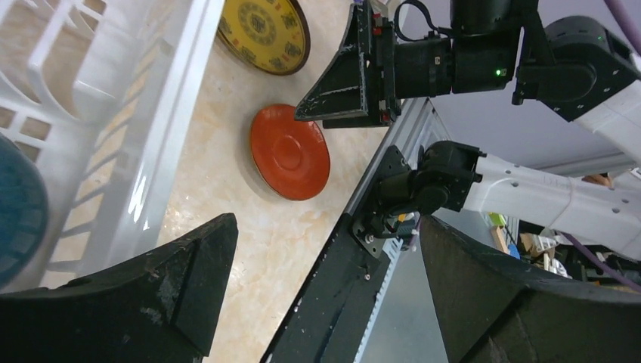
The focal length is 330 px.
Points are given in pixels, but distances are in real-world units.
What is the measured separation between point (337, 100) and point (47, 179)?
23.8 centimetres

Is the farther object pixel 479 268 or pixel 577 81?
pixel 577 81

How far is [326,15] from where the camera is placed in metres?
0.515

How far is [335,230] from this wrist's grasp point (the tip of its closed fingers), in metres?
0.296

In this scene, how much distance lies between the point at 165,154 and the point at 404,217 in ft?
1.397

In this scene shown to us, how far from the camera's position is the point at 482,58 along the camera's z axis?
29.2 centimetres

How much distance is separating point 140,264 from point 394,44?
303mm

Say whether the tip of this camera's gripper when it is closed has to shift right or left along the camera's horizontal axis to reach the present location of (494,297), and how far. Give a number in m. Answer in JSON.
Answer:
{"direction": "right", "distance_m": 0.043}

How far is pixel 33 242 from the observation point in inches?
7.60

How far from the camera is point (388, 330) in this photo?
47.1cm

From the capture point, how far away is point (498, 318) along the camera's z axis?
0.263ft

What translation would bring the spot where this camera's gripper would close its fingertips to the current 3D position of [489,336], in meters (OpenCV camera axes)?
(0.043, 0.021, -0.064)

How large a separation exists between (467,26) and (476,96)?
1.453 feet

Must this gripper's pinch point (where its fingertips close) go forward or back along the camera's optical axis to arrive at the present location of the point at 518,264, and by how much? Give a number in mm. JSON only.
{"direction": "back", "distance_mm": 59}

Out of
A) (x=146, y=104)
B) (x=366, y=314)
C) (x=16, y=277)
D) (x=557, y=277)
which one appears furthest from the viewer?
(x=366, y=314)

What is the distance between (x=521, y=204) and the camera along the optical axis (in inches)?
15.15

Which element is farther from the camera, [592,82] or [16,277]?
[592,82]

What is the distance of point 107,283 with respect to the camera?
7.2cm

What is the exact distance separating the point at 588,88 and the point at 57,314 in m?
0.348

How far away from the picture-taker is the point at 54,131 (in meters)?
0.233

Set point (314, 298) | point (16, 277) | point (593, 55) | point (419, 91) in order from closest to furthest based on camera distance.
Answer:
point (16, 277)
point (593, 55)
point (419, 91)
point (314, 298)

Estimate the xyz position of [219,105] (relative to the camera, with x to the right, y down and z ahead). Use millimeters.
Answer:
(-114, -81, 349)

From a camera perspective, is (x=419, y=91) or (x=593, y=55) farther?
(x=419, y=91)

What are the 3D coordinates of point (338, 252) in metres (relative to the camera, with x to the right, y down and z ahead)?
(0.016, 0.094, 0.431)

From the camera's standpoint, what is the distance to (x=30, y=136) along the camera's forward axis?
0.735ft

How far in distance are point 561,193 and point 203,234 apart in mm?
403

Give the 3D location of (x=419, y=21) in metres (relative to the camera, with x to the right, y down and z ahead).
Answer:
(0.181, -0.308, 0.624)
